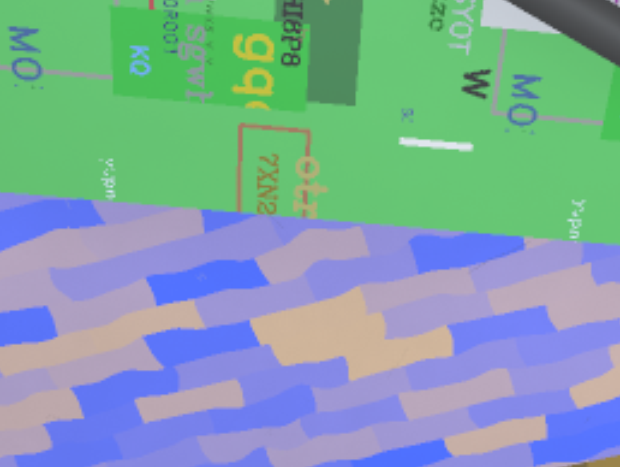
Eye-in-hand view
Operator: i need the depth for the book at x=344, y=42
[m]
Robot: 0.312 meters.
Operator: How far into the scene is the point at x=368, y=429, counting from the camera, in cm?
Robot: 39.4 centimeters.
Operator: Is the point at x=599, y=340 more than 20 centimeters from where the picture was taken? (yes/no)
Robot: Yes.
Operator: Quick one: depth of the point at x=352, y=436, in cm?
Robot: 39.6 centimeters.
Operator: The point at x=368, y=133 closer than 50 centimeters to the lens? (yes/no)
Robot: Yes.
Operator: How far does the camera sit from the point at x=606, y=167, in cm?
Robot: 32.3 centimeters.
